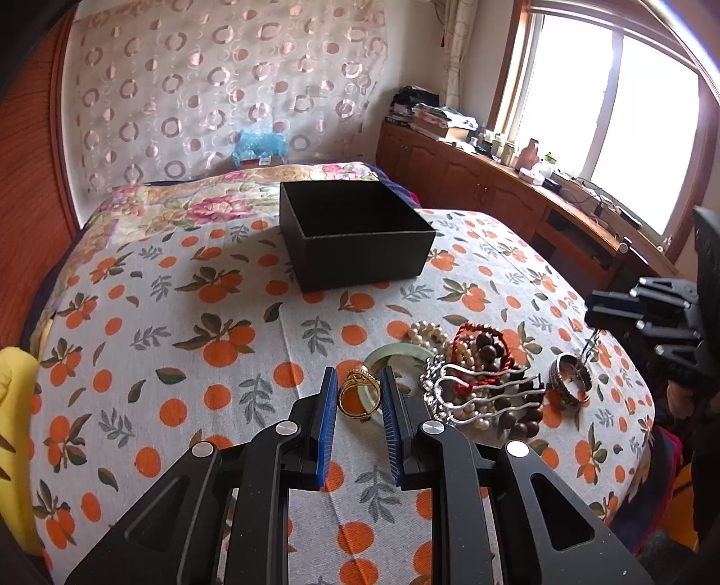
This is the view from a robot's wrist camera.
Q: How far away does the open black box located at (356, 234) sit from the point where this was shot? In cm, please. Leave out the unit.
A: 21.6
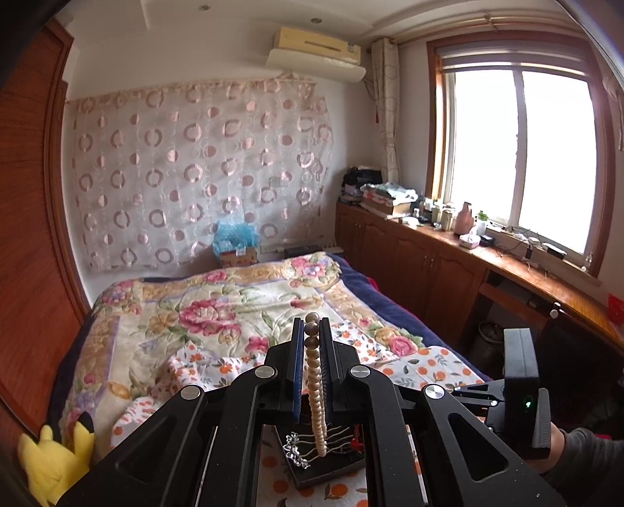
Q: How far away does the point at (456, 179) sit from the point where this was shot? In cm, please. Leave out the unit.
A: 162.8
